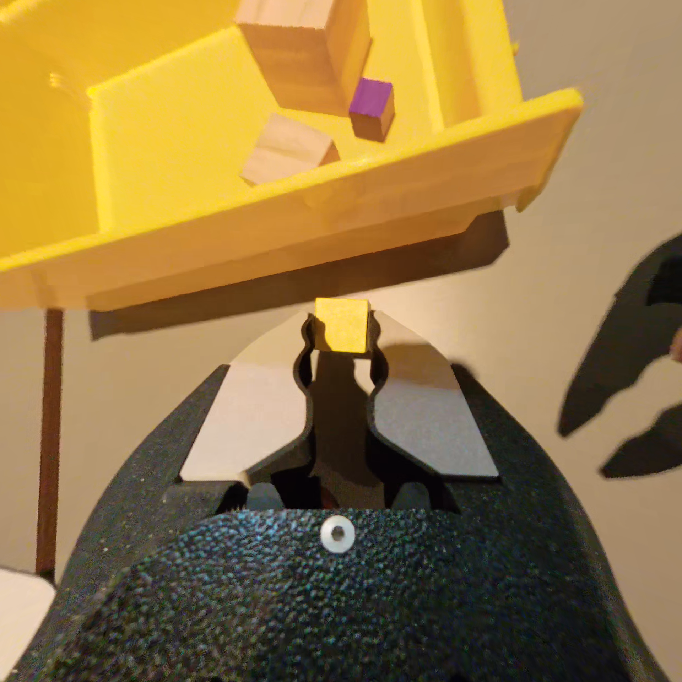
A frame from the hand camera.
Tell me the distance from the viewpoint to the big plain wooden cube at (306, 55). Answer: Roughly 15.0 cm.
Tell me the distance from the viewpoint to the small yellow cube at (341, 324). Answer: Roughly 13.3 cm.
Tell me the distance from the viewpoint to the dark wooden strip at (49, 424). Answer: Roughly 23.1 cm.
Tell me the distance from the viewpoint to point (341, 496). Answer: Roughly 17.7 cm.
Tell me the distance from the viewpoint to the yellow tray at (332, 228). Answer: Roughly 12.1 cm.
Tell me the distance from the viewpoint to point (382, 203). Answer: Roughly 10.3 cm.
